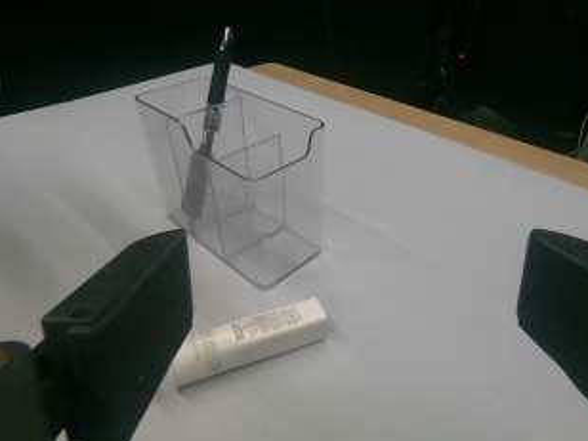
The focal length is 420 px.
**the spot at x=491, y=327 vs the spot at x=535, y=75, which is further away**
spot at x=535, y=75

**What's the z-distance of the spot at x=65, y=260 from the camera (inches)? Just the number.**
12

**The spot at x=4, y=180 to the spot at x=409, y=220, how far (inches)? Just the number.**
15

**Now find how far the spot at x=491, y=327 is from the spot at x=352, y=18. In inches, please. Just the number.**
57

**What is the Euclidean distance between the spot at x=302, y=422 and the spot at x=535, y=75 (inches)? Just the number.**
73

